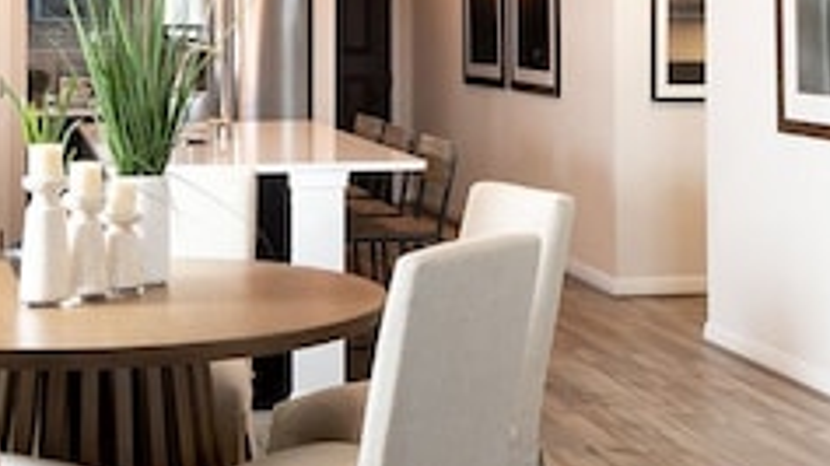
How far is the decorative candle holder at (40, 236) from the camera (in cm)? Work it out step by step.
Edge pixels: (44, 181), (44, 307)
Physical size ≈ 26.5 cm
Apparent size = 307 - 181 = 126 px
Focal length ≈ 1680 px
Depth = focal length * physical size / apparent size = 1680 * 26.5 / 126 = 353.3 cm
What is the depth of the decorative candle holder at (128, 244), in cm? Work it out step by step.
Edge pixels: (124, 194), (127, 295)
Physical size ≈ 22.2 cm
Apparent size = sqrt((127 - 124)^2 + (295 - 194)^2) = 101 px
Depth = focal length * physical size / apparent size = 1680 * 22.2 / 101 = 369.3 cm
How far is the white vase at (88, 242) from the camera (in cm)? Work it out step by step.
Edge pixels: (87, 167), (90, 300)
Physical size ≈ 28.5 cm
Apparent size = sqrt((90 - 87)^2 + (300 - 167)^2) = 133 px
Depth = focal length * physical size / apparent size = 1680 * 28.5 / 133 = 360.0 cm
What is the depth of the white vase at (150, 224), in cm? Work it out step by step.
Edge pixels: (147, 175), (161, 286)
Physical size ≈ 25.3 cm
Apparent size = sqrt((161 - 147)^2 + (286 - 175)^2) = 112 px
Depth = focal length * physical size / apparent size = 1680 * 25.3 / 112 = 379.5 cm
